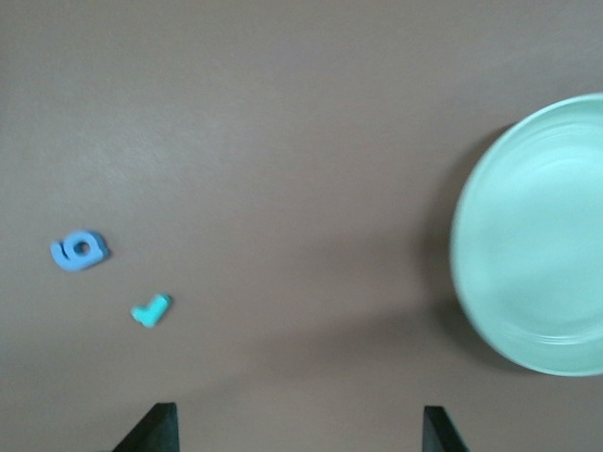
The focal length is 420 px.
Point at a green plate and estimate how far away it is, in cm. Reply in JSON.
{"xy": [564, 225], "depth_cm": 30.8}
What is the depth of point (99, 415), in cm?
31.9
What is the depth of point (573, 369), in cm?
31.3
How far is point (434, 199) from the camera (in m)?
0.305
